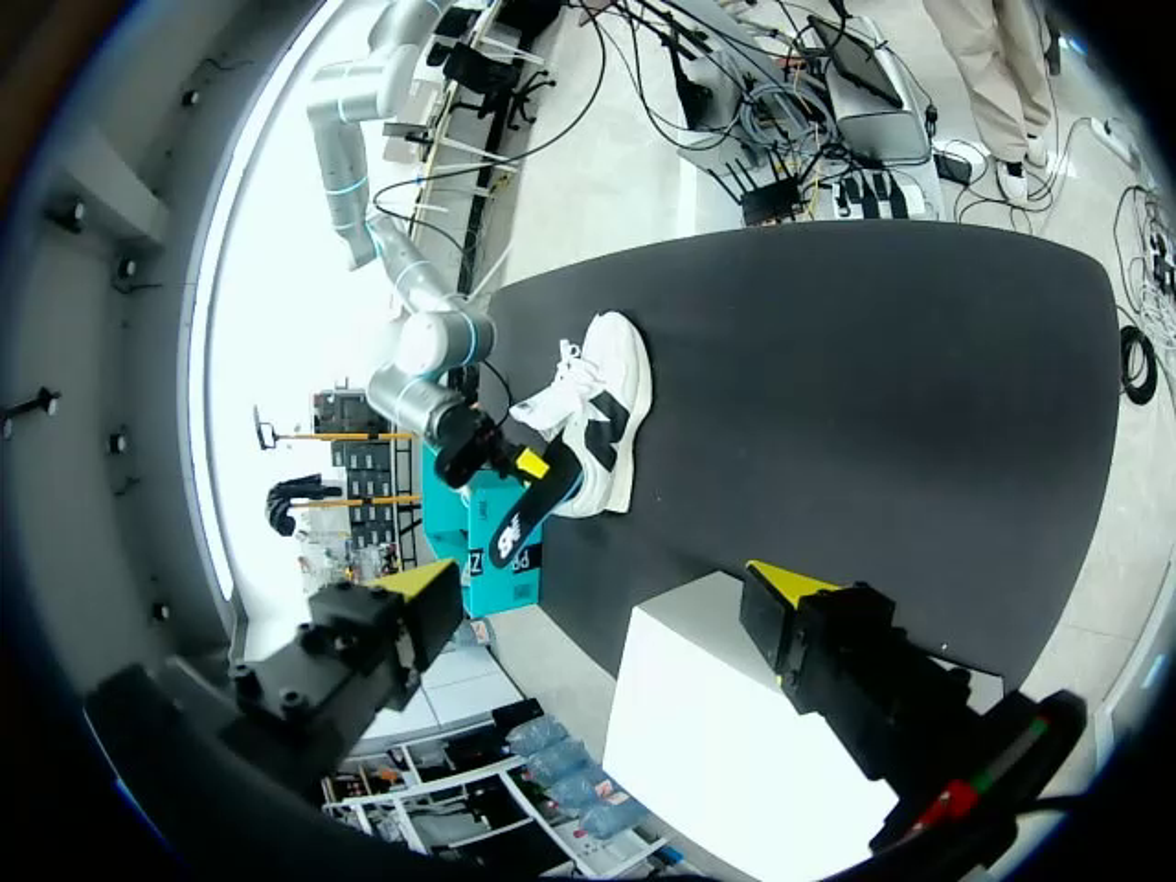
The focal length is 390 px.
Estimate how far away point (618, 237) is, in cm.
173.4
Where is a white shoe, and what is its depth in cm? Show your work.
Location: (598, 399)
Endpoints: (513, 415), (645, 415)
Apparent size = 645 - 513 = 132 px
Real size ~ 17.0 cm
Depth = focal length * real size / apparent size = 390 * 17.0 / 132 = 50.2 cm
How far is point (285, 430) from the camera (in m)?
2.476
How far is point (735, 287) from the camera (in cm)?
40.3
